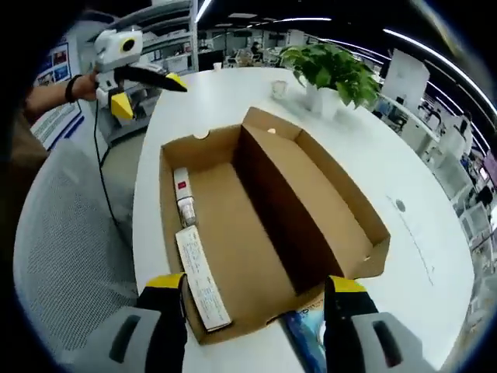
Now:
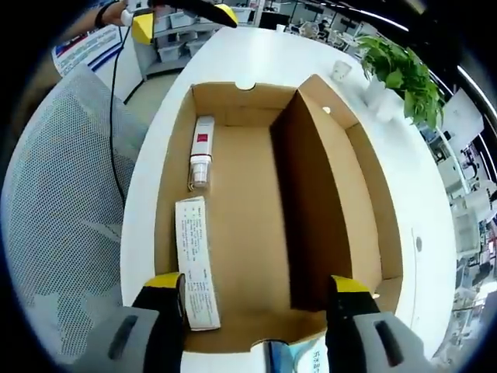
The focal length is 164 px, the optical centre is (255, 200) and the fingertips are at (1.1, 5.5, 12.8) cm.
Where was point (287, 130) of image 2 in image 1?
[245, 159]
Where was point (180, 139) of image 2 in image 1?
[166, 191]
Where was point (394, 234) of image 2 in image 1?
[368, 209]
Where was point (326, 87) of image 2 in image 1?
[264, 113]
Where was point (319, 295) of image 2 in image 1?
[314, 274]
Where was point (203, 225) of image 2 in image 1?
[199, 245]
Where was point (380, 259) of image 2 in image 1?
[363, 231]
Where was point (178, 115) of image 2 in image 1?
[160, 173]
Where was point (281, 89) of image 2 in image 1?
[230, 129]
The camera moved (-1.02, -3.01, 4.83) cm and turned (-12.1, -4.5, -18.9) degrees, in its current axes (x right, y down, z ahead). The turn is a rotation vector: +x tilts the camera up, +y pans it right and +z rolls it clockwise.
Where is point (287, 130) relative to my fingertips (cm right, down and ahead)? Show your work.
Same point in image 1: (245, 159)
Lens distortion: too large to triangulate
Depth by eye ≈ 23.2 cm
Right of the camera ≈ 4.9 cm
Down from the camera ≈ -10.8 cm
Offset = (right, down, depth) - fingertips = (4.9, -10.8, 23.2) - (1.1, 5.5, 12.8) = (3.8, -16.3, 10.4) cm
Would closing now pinch that exact spot? no
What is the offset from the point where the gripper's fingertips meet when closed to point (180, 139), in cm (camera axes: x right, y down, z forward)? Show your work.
Same point in image 1: (166, 191)
Lens distortion: too large to triangulate
Depth by eye ≈ 16.4 cm
Right of the camera ≈ -8.6 cm
Down from the camera ≈ -7.0 cm
Offset = (right, down, depth) - fingertips = (-8.6, -7.0, 16.4) - (1.1, 5.5, 12.8) = (-9.7, -12.5, 3.6) cm
Would closing now pinch that exact spot? no
